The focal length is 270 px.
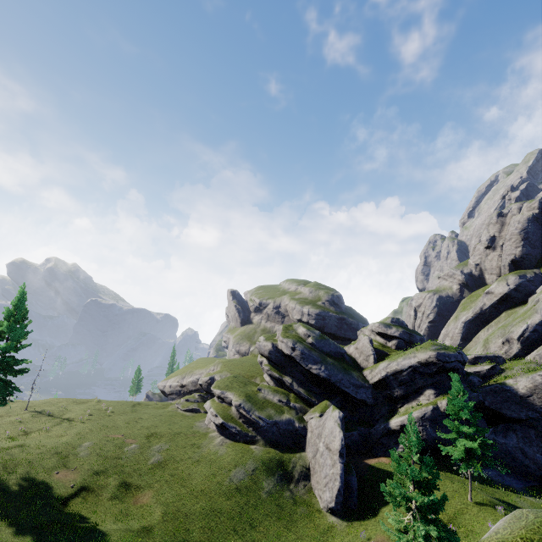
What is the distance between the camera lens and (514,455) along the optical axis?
3061cm

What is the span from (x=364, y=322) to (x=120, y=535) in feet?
210

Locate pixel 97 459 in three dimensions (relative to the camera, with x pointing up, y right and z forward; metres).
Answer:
(-19.37, -17.80, 27.86)

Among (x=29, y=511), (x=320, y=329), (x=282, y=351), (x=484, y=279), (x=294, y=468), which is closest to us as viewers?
(x=29, y=511)

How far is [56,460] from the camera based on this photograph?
2641cm

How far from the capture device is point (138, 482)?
26141 millimetres

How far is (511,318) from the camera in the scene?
45500mm

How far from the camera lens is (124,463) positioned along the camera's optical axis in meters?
28.2

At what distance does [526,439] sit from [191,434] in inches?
1541

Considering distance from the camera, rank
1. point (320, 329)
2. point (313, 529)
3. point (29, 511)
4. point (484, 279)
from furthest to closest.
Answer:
1. point (484, 279)
2. point (320, 329)
3. point (313, 529)
4. point (29, 511)

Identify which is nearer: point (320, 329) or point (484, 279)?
point (320, 329)

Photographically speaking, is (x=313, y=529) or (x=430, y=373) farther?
(x=430, y=373)

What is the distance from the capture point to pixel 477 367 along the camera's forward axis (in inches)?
1439

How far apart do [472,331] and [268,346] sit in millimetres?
48357

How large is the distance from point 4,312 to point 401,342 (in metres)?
50.0

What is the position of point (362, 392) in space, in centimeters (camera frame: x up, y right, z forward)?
(-1586, 1188, 3538)

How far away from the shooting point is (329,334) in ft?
207

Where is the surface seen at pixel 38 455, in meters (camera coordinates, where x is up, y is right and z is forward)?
(-17.77, -22.42, 26.14)

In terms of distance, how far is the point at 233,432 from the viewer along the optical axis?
34.3 metres

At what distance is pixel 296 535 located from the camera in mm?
23484

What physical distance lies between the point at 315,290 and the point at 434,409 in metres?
44.0

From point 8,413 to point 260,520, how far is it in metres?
37.2

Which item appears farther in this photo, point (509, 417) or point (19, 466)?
point (509, 417)
